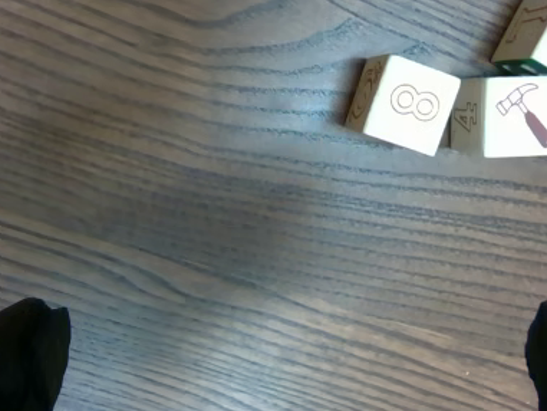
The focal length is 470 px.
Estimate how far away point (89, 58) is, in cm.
18.5
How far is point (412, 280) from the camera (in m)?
0.215
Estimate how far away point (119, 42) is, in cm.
18.6
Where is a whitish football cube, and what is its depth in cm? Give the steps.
Pixel: (407, 91)
Endpoints: (390, 141), (416, 63)
Span in the image = sqrt((416 - 390)**2 + (141 - 63)**2) = 82 px
Physical span ~ 3.0 cm
Distance from the camera = focal length * physical span / span in the image = 470 * 3.0 / 82 = 17.2 cm
